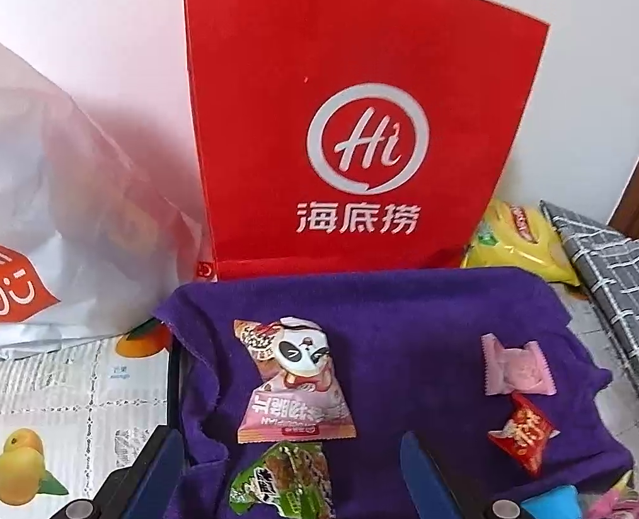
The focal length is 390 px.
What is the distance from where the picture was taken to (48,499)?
182mm

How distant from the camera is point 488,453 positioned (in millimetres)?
243

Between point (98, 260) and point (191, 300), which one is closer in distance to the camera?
point (98, 260)

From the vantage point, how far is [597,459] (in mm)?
209

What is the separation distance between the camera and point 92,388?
9.99 inches

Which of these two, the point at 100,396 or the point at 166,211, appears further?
the point at 166,211

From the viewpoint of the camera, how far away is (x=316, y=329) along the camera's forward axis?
0.246m

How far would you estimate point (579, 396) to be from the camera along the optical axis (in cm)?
25.6

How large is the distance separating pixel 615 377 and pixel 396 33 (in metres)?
0.383

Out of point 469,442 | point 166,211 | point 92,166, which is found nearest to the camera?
point 92,166

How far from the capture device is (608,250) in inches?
17.64

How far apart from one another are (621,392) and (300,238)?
14.16 inches

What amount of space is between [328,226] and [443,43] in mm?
160

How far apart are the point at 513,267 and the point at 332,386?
0.236 m

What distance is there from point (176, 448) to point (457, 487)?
0.251 ft

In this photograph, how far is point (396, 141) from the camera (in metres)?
0.254

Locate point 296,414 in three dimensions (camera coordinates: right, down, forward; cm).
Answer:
(-1.4, 10.0, 23.6)

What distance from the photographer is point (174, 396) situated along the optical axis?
0.229 m

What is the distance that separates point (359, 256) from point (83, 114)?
240mm

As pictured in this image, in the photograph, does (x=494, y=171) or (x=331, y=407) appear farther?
(x=494, y=171)

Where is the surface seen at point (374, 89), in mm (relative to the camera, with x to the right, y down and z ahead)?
(35, -108, 226)

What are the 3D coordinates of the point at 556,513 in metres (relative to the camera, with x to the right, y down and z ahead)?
(0.147, 0.140, 0.161)

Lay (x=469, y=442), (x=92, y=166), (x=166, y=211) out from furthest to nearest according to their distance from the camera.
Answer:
(x=166, y=211), (x=469, y=442), (x=92, y=166)
